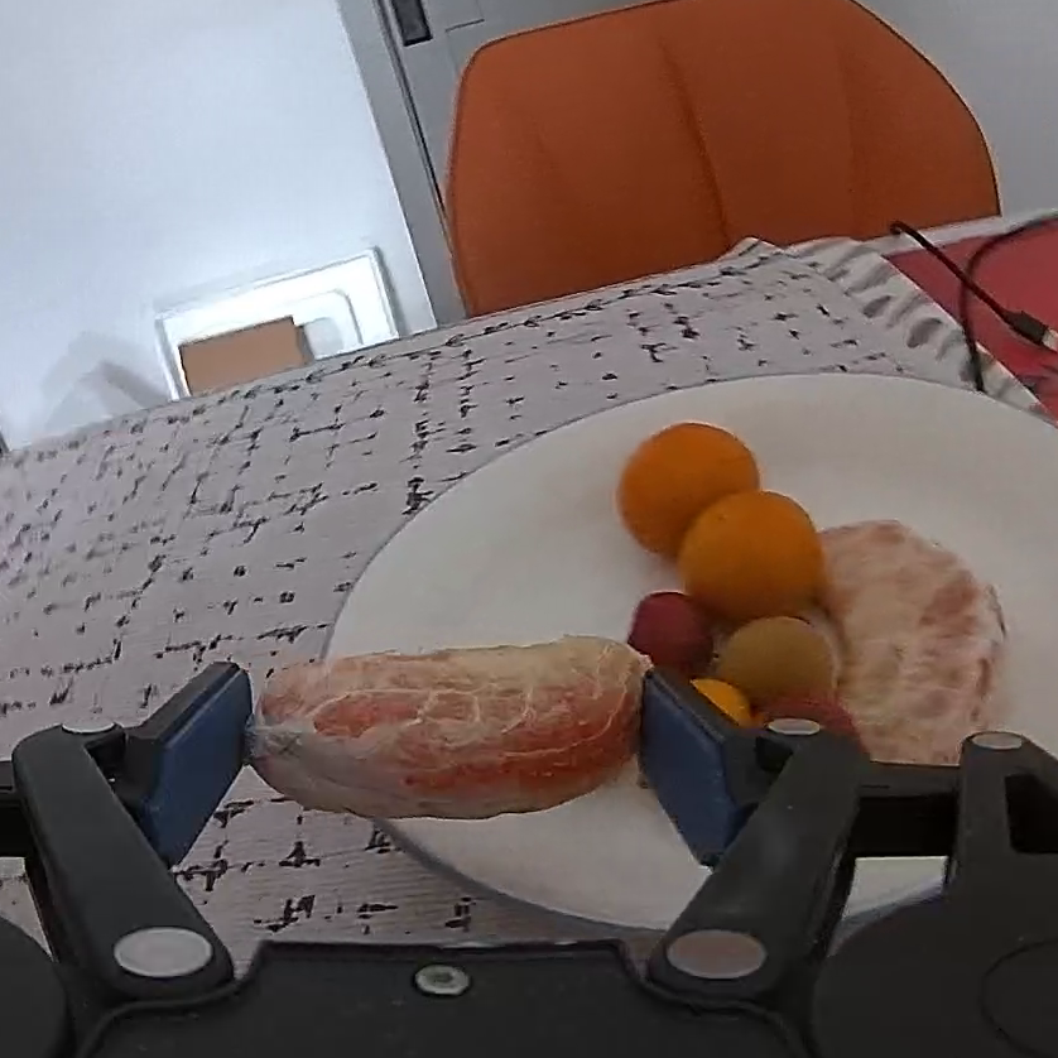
**Question:** If the image were flipped only top to bottom, which side of the peeled segment at (461, 730) would the red fruit at (671, 628) be on, right or left?
**Answer:** right

**Question:** In a mirrored copy of the camera image, which side of the peeled segment at (461, 730) would the red fruit at (671, 628) appear on: left or right?
**Answer:** left

